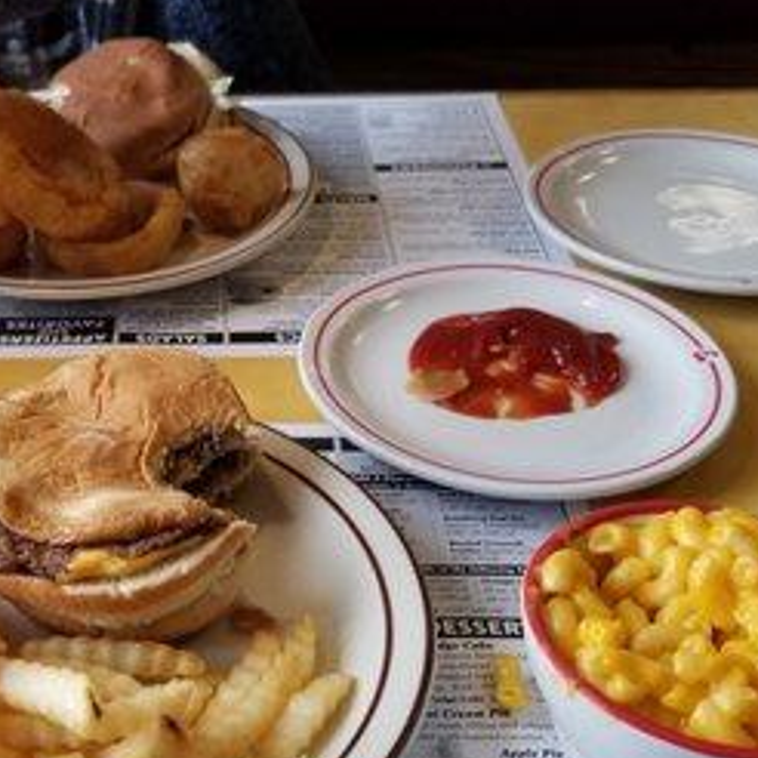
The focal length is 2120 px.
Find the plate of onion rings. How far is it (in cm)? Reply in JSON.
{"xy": [69, 180], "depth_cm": 93.4}
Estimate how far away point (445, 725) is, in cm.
71.4
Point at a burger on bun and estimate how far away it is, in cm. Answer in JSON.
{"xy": [109, 494], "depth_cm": 72.0}
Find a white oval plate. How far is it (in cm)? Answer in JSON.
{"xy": [278, 577], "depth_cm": 76.1}
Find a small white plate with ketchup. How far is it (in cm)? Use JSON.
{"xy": [519, 377], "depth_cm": 86.1}
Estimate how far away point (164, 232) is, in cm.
94.9
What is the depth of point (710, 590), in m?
0.670
